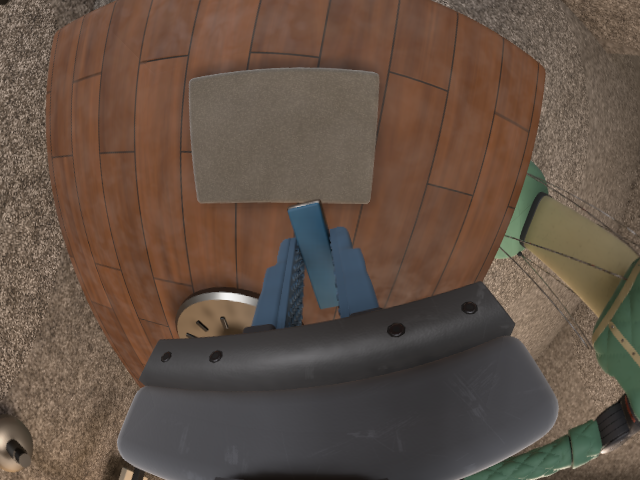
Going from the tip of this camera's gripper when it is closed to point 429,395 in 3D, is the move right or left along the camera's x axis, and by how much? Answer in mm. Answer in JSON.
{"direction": "right", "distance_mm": 23}

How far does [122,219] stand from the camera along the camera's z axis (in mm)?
301

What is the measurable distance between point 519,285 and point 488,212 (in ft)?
5.338

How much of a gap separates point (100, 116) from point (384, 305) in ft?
1.780

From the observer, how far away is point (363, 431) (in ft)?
0.116

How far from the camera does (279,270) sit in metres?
0.117

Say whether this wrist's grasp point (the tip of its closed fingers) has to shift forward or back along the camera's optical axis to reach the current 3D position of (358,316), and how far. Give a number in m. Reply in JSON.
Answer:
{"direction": "back", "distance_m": 0.089}

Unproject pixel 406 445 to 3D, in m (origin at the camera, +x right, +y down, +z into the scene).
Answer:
(0.015, 0.036, 0.030)

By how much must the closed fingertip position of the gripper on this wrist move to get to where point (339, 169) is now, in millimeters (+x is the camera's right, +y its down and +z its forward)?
(24, -84, 118)

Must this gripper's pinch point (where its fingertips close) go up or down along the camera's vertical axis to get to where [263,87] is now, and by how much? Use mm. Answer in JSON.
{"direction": "up", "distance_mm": 168}

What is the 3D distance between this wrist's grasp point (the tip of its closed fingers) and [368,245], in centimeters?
19.2

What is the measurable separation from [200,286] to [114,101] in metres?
0.320

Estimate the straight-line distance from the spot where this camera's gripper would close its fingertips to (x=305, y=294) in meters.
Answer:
0.232

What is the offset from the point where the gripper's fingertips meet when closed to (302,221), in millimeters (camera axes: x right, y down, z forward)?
(-8, -14, -19)

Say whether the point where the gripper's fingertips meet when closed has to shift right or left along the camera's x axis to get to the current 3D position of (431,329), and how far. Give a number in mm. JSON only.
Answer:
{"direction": "right", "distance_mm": 29}

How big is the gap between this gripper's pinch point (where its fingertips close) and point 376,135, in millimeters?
182

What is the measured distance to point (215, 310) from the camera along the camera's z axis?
357 mm

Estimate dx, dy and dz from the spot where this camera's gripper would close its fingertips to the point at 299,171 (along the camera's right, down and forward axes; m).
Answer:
(-0.021, -0.082, 0.118)

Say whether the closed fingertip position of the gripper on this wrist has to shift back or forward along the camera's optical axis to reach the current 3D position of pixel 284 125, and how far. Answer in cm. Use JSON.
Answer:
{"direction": "forward", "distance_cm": 9.3}

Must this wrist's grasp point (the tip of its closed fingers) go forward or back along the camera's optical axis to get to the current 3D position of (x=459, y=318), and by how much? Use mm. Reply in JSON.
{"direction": "back", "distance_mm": 100}
